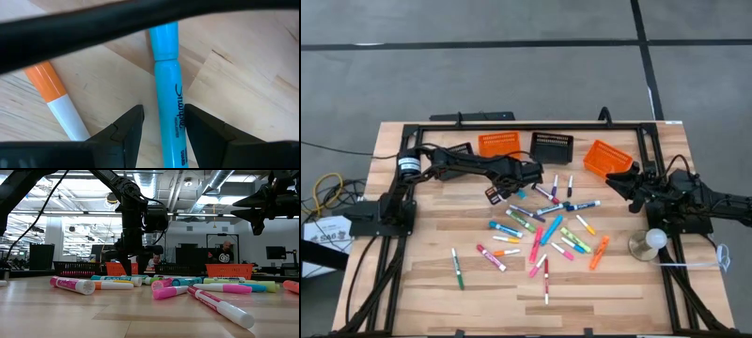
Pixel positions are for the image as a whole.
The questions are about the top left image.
**Question:** Distance of the blue marker at x=169, y=97 from the lens?
**Answer:** 0.093 meters

**Question:** image from the wrist: is it up or down to get on the orange-capped white marker at x=55, y=100
**Answer:** up

**Question:** need to line the fingers up with the orange-capped white marker at x=55, y=100, which way, left or right?
**Answer:** left

**Question:** What horizontal-and-vertical displacement aligns the gripper with the blue marker at x=169, y=97?
**Answer:** right 0.001 meters, up 0.016 meters

